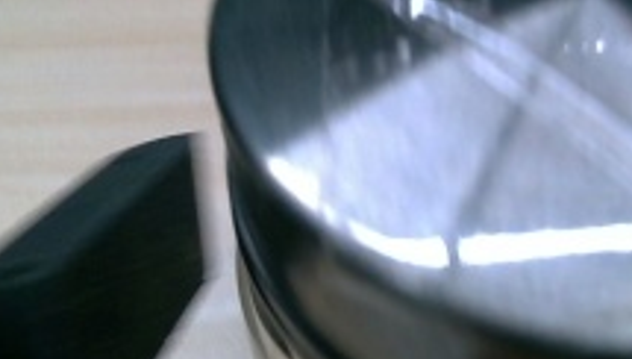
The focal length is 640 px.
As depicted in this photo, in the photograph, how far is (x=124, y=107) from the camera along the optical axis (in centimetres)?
22.3

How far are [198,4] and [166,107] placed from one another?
5.7cm

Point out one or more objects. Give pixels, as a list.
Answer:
- brushed-steel lid (598, 160)

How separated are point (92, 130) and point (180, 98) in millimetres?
29

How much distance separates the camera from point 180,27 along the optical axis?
9.78 inches

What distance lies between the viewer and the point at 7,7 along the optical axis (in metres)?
0.263

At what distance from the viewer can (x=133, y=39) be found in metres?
0.246

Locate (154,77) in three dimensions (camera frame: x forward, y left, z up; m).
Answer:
(0.231, 0.055, 0.036)

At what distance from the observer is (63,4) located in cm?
26.3

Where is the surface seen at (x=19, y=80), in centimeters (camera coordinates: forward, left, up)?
(23.6, 10.0, 3.5)

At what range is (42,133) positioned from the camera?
219 mm

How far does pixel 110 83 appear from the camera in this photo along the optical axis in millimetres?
232

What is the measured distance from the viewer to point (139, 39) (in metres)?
0.246
